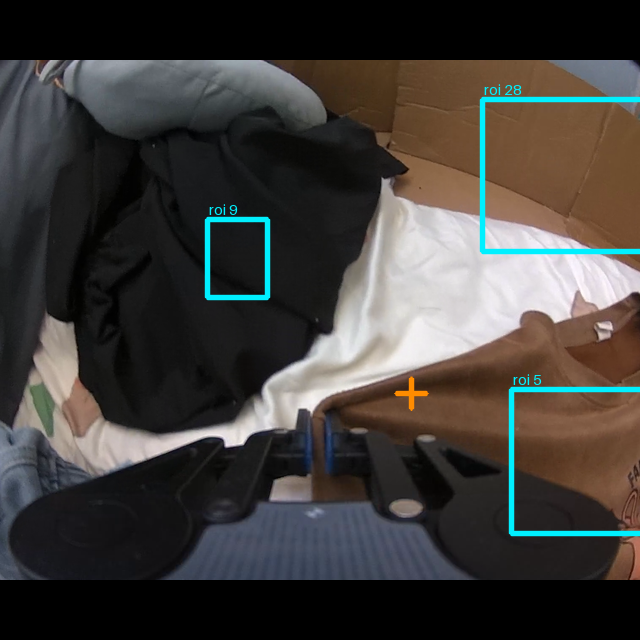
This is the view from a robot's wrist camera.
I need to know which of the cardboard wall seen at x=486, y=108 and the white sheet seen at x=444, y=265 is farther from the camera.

The cardboard wall, by depth.

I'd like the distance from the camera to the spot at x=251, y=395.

Estimated at 17.4 cm.

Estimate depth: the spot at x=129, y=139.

Close to 18.7 cm.

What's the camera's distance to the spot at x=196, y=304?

Maybe 16.9 cm.

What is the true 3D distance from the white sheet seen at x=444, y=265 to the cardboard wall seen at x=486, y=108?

Roughly 27.0 cm.

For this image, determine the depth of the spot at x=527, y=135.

30.1 cm or so.

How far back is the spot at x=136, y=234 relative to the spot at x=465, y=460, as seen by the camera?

Looks like 10.5 cm.

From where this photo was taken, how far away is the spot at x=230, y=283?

About 17.7 cm from the camera.

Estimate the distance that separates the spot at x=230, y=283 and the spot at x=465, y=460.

My estimate is 15.1 cm.

